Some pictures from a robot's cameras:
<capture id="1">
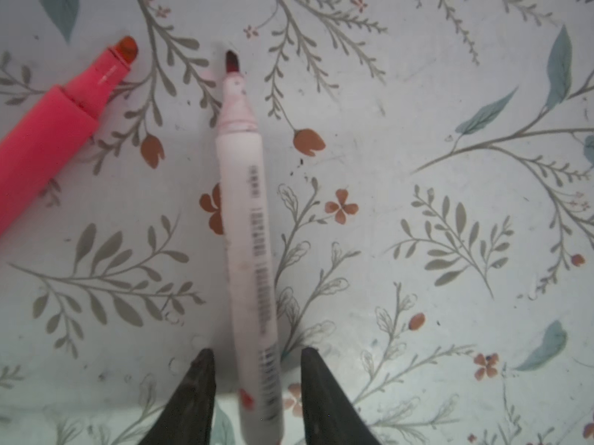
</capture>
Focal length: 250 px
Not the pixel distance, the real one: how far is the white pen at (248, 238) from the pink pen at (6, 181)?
Roughly 7.6 centimetres.

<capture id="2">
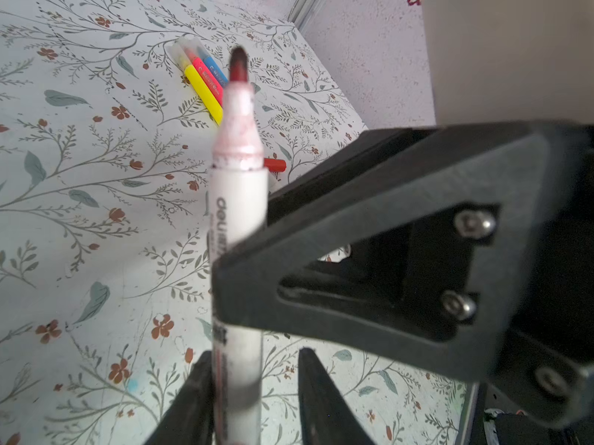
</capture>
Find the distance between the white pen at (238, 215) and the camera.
Roughly 6.1 centimetres.

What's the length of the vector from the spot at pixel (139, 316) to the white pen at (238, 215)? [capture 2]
Roughly 16.6 centimetres.

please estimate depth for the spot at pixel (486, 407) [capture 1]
Roughly 12.3 centimetres.

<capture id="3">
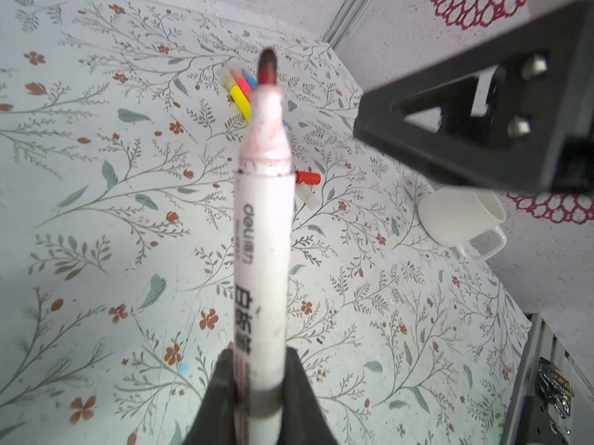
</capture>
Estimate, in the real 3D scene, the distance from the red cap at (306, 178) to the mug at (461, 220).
Roughly 26.9 centimetres.

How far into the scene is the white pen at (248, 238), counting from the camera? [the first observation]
Roughly 8.4 centimetres.

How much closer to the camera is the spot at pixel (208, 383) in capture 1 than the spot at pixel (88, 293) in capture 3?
8.3 centimetres.

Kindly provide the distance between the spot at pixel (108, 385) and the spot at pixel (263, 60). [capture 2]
Roughly 48.6 centimetres.

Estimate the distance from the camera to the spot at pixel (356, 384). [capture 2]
Roughly 27.0 centimetres.

